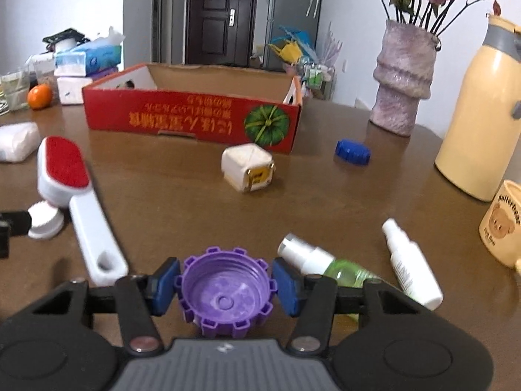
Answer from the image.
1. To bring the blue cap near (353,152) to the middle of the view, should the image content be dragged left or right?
left
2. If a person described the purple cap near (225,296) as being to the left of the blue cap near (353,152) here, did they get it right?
yes
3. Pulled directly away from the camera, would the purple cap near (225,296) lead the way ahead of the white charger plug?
no
